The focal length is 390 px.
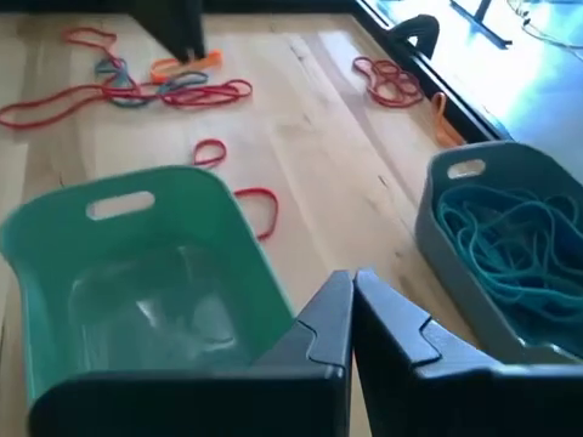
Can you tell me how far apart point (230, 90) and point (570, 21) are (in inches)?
151.74

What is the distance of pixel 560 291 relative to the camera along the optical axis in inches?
8.77

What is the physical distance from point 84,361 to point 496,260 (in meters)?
0.239

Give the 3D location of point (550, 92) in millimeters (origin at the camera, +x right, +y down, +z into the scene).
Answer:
(1592, -772, 2301)

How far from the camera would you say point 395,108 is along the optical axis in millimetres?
389

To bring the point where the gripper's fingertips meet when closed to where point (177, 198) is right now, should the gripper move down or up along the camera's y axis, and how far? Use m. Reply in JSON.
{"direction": "up", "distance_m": 0.030}

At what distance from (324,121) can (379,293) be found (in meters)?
0.294

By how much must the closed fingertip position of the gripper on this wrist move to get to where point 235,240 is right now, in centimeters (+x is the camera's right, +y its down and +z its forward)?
(-4.8, -0.7, 10.4)

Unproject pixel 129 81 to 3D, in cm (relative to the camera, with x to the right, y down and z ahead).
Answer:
(-14.6, -12.4, 36.6)

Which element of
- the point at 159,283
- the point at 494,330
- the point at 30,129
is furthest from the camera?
the point at 30,129

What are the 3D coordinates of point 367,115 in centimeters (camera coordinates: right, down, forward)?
(7.3, -9.8, 37.4)

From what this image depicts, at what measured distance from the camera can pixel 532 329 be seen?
0.214 m

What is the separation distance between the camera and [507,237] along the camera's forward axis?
0.254 metres

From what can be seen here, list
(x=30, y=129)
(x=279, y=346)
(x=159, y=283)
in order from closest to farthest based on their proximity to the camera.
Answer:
(x=279, y=346), (x=159, y=283), (x=30, y=129)

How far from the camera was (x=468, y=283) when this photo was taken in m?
0.219

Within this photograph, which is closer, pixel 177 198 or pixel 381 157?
pixel 177 198

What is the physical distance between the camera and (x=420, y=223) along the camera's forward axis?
25.8cm

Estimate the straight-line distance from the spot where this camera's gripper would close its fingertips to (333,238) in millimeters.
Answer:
164

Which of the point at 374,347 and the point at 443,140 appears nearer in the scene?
the point at 374,347

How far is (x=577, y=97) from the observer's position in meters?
2.281

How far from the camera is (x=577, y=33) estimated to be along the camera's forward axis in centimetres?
291.0

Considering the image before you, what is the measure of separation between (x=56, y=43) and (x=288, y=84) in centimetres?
23.0

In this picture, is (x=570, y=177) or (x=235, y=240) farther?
(x=570, y=177)

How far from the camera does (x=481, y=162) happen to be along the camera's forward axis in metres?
0.275

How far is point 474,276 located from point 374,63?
0.306 m

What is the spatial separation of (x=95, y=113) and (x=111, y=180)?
161 millimetres

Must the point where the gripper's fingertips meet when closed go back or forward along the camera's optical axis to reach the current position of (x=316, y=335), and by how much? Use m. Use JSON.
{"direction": "back", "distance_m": 0.041}
